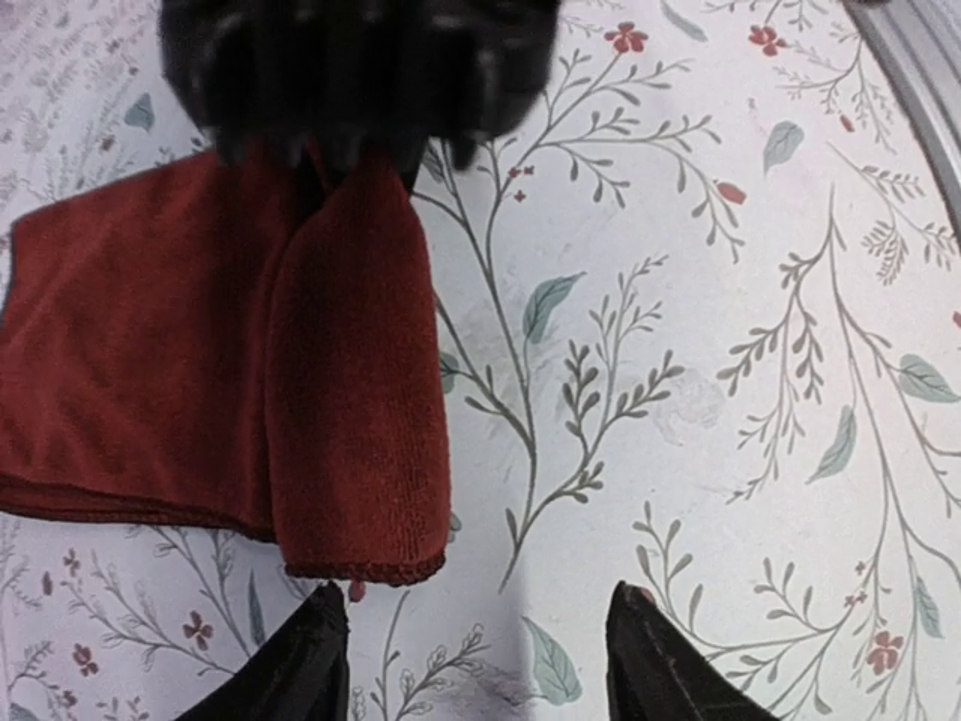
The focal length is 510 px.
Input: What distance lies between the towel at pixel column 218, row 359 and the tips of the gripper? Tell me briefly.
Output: Close to 118 millimeters.
